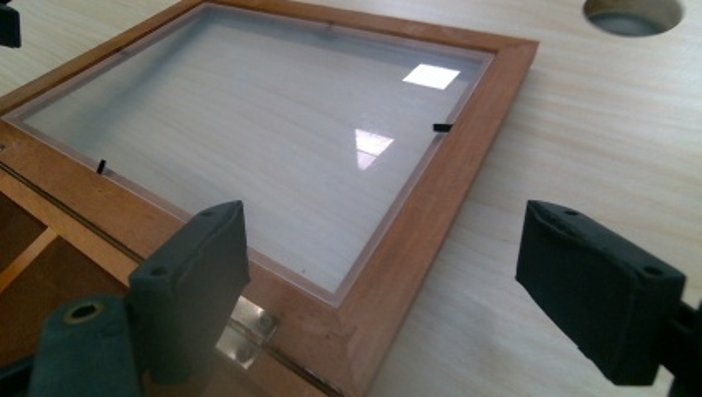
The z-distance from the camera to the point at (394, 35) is 234 millimetres.
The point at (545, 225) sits 82 millimetres from the camera.
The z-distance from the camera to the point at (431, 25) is 227 millimetres.
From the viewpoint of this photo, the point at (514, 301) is 142 millimetres away.
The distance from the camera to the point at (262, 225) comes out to 181 millimetres.
